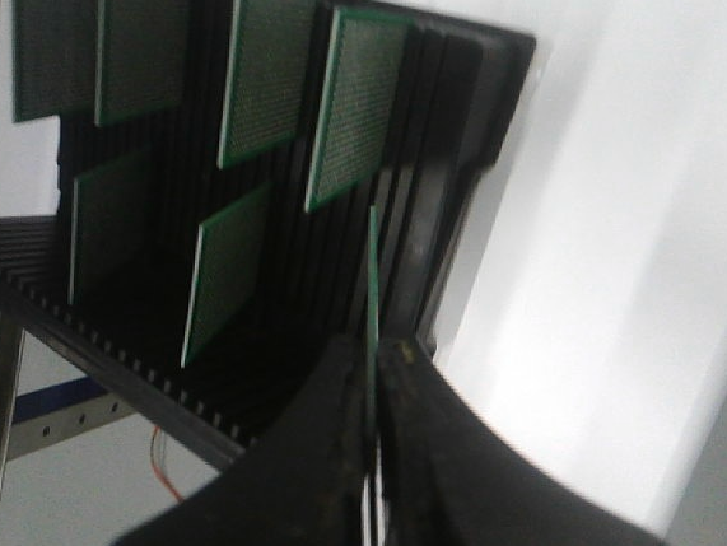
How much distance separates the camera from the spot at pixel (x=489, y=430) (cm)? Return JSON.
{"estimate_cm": 8.9}
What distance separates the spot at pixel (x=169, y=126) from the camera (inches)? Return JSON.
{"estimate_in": 12.7}
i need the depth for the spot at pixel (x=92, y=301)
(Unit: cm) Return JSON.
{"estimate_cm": 29.4}
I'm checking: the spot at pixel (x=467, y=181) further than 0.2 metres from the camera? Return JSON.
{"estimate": true}
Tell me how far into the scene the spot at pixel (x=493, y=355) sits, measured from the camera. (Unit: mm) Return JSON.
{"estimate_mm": 280}
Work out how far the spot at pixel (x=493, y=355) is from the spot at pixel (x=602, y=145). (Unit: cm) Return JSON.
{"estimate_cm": 10.1}
